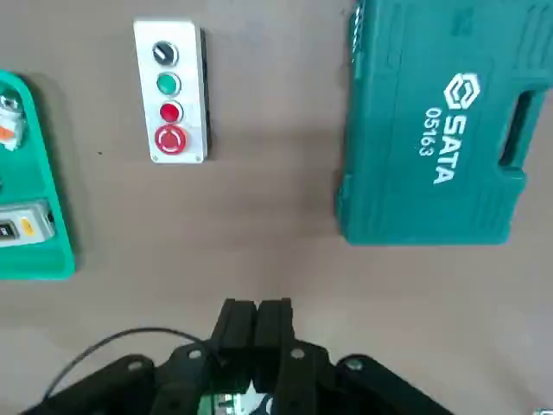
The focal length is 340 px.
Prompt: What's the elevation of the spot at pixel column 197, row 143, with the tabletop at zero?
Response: Its height is 6.7 cm.

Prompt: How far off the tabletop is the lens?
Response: It's 50.7 cm up.

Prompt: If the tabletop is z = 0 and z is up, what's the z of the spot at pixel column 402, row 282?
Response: Its height is 0.0 cm.

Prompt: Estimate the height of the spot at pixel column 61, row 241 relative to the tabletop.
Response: Its height is 2.2 cm.

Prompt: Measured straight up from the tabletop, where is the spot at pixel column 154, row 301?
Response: It's 0.0 cm up.

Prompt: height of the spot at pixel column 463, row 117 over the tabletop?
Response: It's 7.2 cm up.

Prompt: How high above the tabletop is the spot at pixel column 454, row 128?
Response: Its height is 7.2 cm.

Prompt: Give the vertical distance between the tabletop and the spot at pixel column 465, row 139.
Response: Its height is 7.2 cm.

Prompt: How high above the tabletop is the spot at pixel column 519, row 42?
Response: Its height is 7.0 cm.

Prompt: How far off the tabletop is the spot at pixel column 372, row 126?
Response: Its height is 7.2 cm.

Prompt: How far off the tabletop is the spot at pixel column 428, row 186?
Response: Its height is 7.4 cm.

